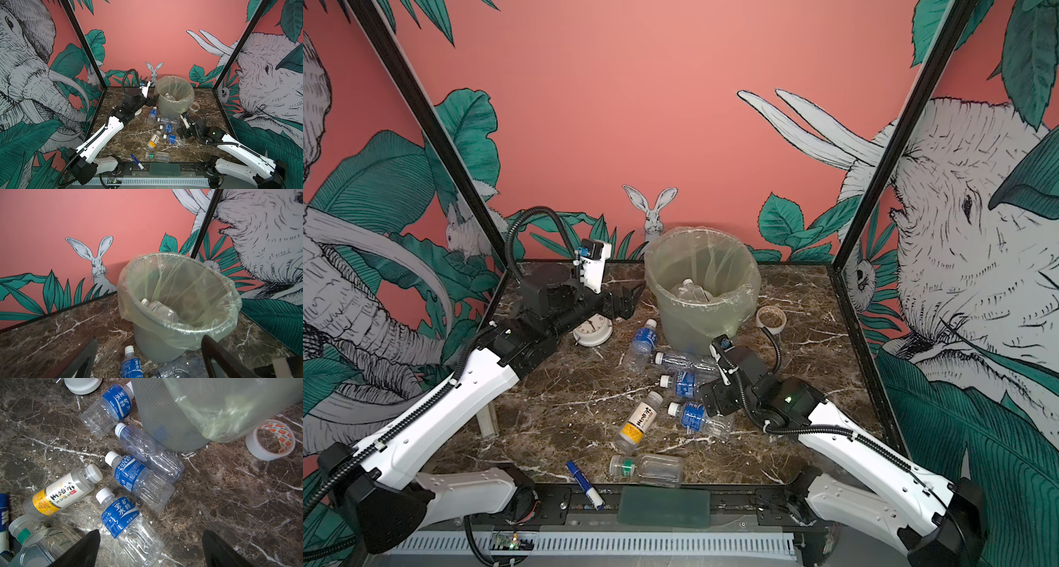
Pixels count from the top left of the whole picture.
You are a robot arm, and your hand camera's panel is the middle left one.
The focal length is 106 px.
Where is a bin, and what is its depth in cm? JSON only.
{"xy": [188, 328], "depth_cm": 17.9}
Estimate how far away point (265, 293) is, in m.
0.526
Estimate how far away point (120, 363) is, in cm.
36.7
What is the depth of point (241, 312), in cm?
57.4
